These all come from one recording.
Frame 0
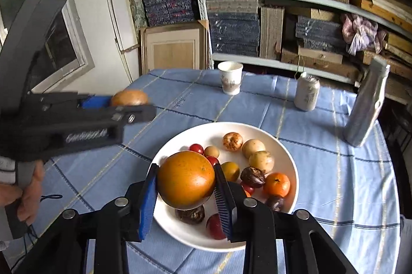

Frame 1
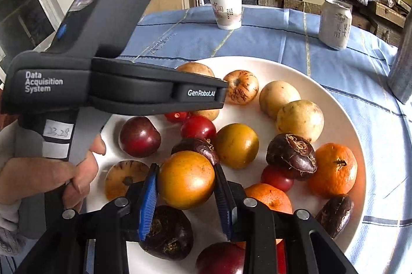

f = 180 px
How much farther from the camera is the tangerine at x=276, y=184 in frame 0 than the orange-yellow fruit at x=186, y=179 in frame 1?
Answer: 0.138 metres
